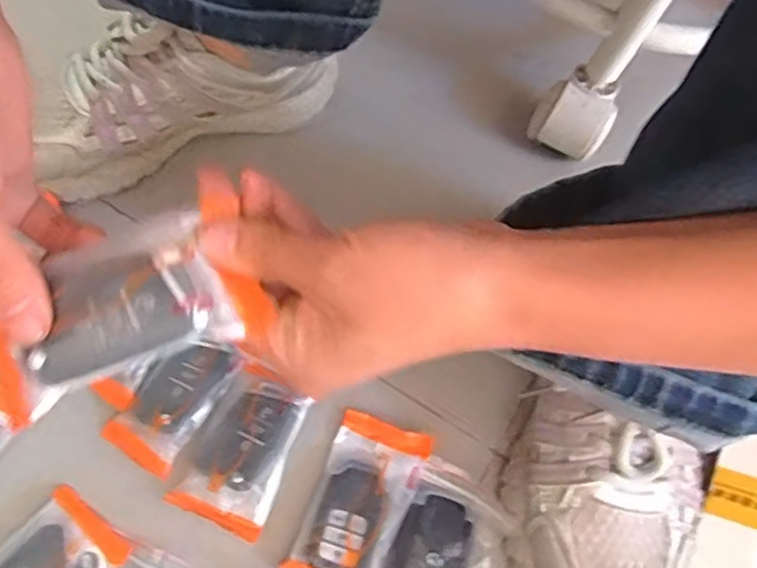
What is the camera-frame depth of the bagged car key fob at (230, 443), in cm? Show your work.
Edge pixels: (273, 376), (202, 517)
Actual span across the line of sight ≈ 9.0 cm
Apparent span = √((273 - 202)² + (517 - 376)²) = 158 px
Focal length ≈ 670 px
Distance = focal length × actual span / apparent span = 670 × 9.0 / 158 = 38.2 cm
